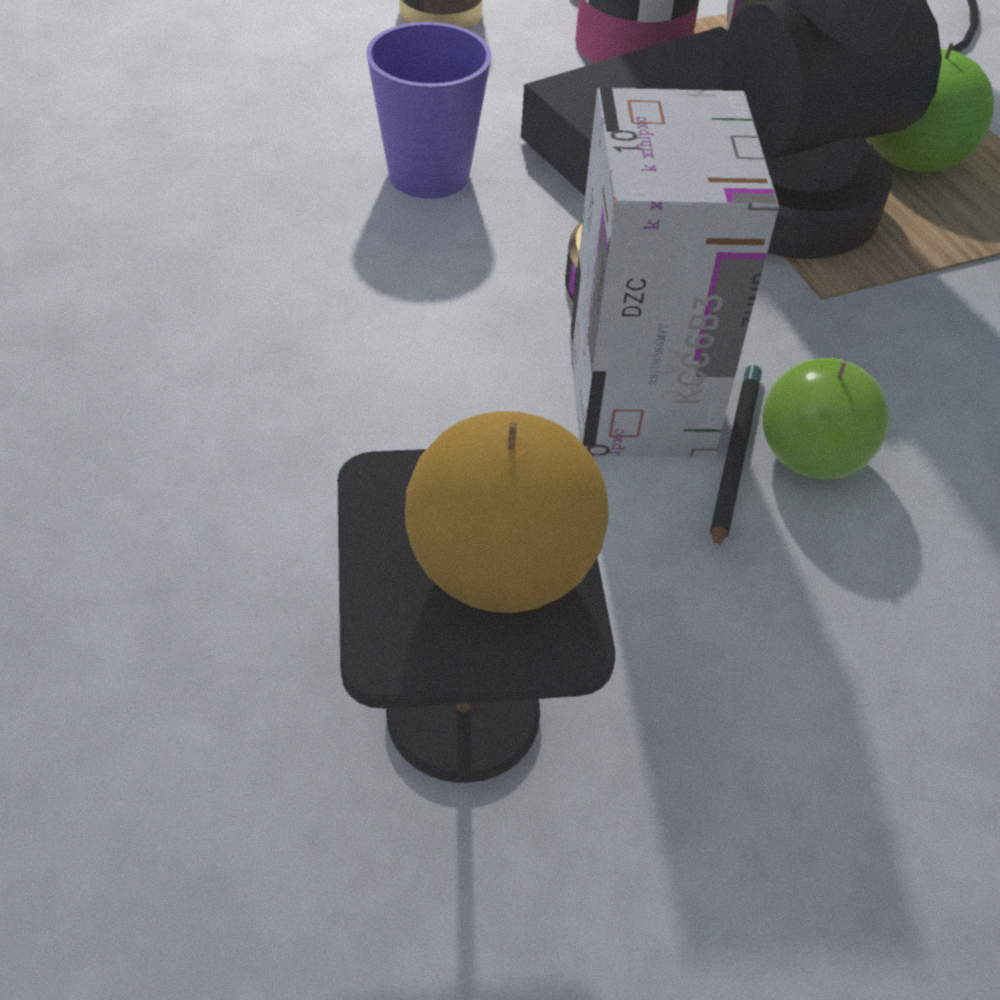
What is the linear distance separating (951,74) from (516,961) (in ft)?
1.985

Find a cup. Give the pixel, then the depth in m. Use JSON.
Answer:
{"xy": [428, 113], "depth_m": 0.725}

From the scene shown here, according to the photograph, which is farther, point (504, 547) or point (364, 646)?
point (364, 646)

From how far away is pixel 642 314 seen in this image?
22.24 inches

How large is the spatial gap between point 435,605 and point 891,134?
0.525 m

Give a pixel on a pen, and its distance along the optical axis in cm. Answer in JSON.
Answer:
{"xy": [735, 456], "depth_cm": 62.8}

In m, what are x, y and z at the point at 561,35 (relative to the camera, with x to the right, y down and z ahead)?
(0.047, -0.355, 0.926)

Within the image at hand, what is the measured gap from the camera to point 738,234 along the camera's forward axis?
532 mm

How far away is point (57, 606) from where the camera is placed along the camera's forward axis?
0.560 metres

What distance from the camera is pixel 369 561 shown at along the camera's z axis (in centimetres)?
44.5

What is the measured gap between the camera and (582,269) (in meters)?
0.634

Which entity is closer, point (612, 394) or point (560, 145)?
point (612, 394)

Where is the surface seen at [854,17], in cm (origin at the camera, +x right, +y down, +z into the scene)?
(19.1, -26.0, 65.4)

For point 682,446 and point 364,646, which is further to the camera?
point 682,446

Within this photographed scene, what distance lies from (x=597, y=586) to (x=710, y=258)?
0.594 feet

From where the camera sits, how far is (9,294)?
70.2 centimetres

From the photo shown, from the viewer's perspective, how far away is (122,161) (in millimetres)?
794

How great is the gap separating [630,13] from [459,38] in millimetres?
162

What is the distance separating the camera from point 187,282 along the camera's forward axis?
71.6 centimetres
